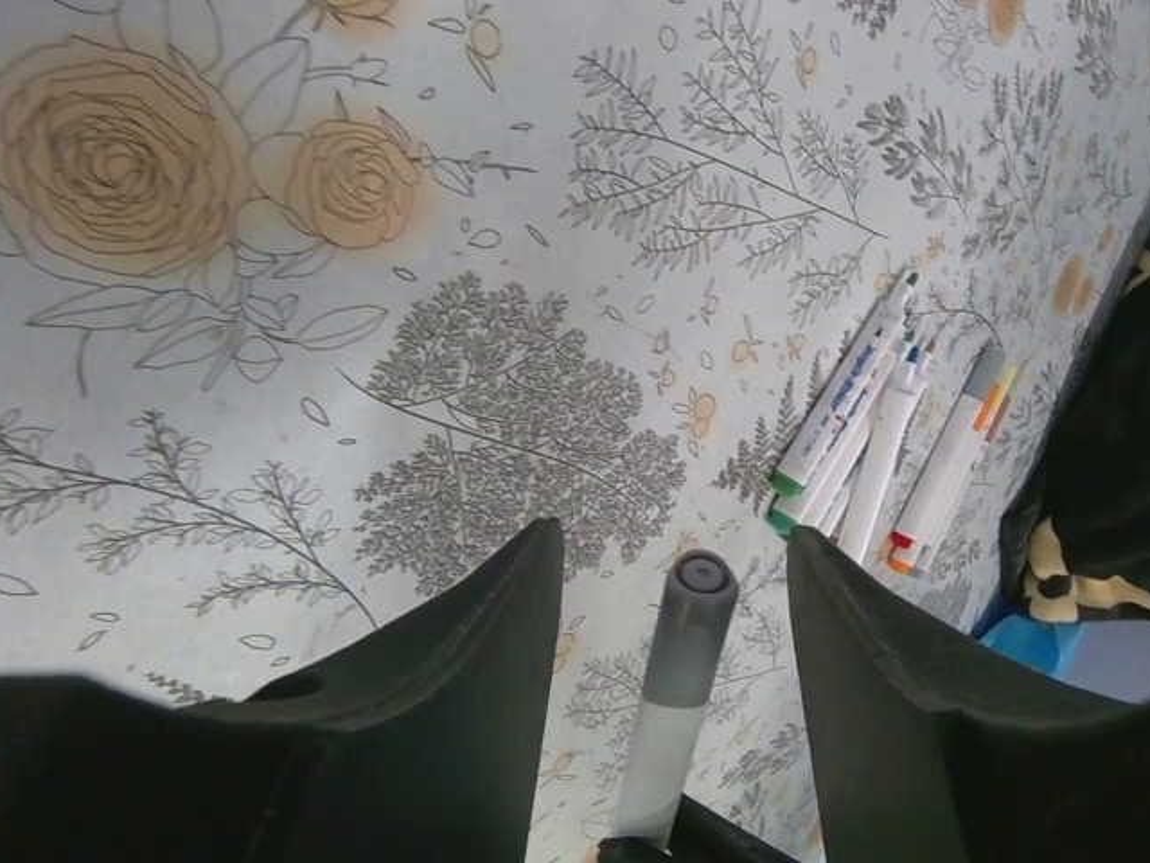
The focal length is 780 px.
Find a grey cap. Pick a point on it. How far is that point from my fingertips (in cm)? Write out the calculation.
Where the fingertips would meet: pixel (679, 538), depth ≈ 14.9 cm
Grey cap: pixel (699, 597), depth ≈ 12.6 cm
Ahead = object depth - fingertip depth = 12.6 - 14.9 = -2.3 cm
Right of the fingertips ≈ 0.4 cm
Down from the fingertips ≈ 0.7 cm
Total distance = √(ahead² + right² + down²) = √((-2.3)² + 0.4² + 0.7²) = 2.4 cm
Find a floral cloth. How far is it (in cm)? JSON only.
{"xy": [408, 274], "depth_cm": 17.8}
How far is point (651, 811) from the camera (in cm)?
16.5
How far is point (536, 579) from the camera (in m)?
0.120
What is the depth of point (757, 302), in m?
0.274
